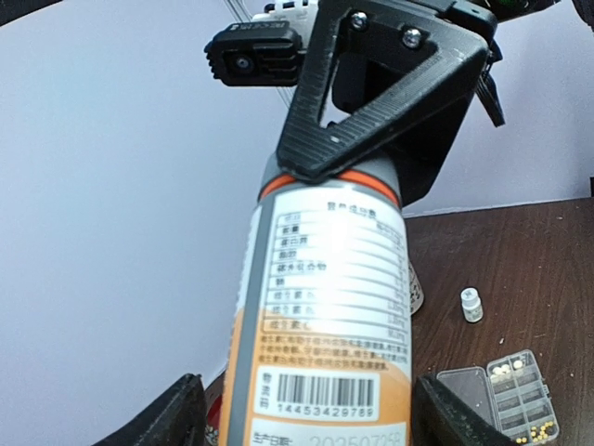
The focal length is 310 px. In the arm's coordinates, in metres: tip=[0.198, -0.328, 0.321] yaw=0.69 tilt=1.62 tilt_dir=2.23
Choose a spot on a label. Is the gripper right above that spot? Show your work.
Label: at (329, 371)
Spot straight below the gripper: (308, 395)
Error right in the picture ≈ 0.018 m
Error up in the picture ≈ -0.017 m, after correcting for the viewing angle (in raw pixels, the point is above the landing spot)
Picture right, in the arm's axes = (cos(yaw), sin(yaw)) = (cos(0.69), sin(0.69)) = (0.771, 0.637)
Picture up, in the arm's axes = (-sin(yaw), cos(yaw)) = (-0.637, 0.771)
Move = error right × picture right + error up × picture up = 0.018 × (0.771, 0.637) + (-0.017) × (-0.637, 0.771) = (0.025, -0.002) m
Goal = tip + move = (0.198, -0.328) + (0.025, -0.002) = (0.223, -0.330) m
Length of the move = √(0.025² + (-0.002)²) = 0.025 m
Lined up (within 0.02 m)? 0.025 ≥ 0.02, so no
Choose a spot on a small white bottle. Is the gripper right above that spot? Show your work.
Small white bottle: at (471, 301)
Spot straight below the gripper: (308, 395)
Error right in the picture ≈ 0.137 m
Error up in the picture ≈ 0.280 m
Picture right, in the arm's axes = (cos(yaw), sin(yaw)) = (cos(0.69), sin(0.69)) = (0.771, 0.637)
Picture up, in the arm's axes = (-sin(yaw), cos(yaw)) = (-0.637, 0.771)
Move = error right × picture right + error up × picture up = 0.137 × (0.771, 0.637) + 0.280 × (-0.637, 0.771) = (-0.073, 0.303) m
Goal = tip + move = (0.198, -0.328) + (-0.073, 0.303) = (0.125, -0.025) m
Length of the move = √((-0.073)² + 0.303²) = 0.312 m
Lined up (within 0.02 m)? 0.312 ≥ 0.02, so no
